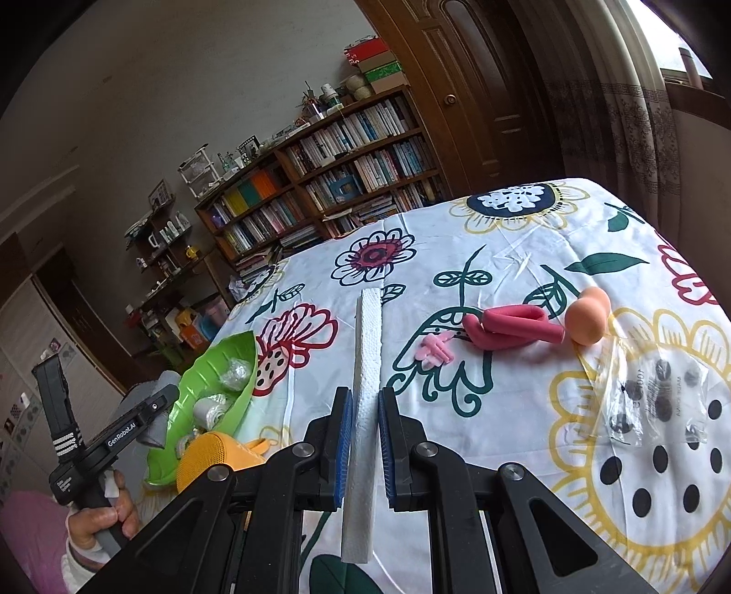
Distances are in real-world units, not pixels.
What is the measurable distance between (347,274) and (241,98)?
180.7 cm

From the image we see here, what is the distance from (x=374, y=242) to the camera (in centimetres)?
47.8

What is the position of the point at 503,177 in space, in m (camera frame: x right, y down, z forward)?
(0.835, -0.886, 1.425)

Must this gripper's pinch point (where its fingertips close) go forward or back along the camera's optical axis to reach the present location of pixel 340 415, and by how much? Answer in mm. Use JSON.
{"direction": "back", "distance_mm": 32}

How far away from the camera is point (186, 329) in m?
2.42

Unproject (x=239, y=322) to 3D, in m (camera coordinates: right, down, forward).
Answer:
(-0.248, 0.001, 0.504)

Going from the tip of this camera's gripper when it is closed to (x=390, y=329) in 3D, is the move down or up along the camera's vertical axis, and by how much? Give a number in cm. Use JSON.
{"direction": "up", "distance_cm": 2.8}

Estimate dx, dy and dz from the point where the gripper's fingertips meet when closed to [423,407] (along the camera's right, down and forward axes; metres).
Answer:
(0.044, 0.033, 0.090)

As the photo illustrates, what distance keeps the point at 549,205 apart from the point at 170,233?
255.0 cm

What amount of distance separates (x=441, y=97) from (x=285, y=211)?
4.002 feet

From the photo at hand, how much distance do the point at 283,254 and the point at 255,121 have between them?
977 mm

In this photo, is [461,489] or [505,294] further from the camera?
[505,294]

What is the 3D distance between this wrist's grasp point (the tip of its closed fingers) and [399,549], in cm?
11.8

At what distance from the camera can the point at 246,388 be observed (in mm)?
290

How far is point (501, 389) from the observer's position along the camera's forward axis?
0.20m

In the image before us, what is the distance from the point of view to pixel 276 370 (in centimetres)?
33.6

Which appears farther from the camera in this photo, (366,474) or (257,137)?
(257,137)

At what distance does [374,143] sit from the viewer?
4.302ft

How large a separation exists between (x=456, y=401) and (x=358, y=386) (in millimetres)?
120

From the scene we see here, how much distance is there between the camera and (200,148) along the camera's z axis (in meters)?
1.39

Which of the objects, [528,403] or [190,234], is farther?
[190,234]

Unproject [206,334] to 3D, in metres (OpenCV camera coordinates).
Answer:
(-1.599, 0.129, 2.463)

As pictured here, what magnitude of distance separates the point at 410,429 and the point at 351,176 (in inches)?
64.65

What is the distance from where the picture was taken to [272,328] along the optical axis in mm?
415

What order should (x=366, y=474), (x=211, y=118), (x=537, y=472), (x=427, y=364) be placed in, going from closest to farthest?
(x=366, y=474) → (x=537, y=472) → (x=427, y=364) → (x=211, y=118)

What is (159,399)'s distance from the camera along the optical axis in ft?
0.71

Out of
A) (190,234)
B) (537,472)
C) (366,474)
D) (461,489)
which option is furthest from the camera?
(190,234)
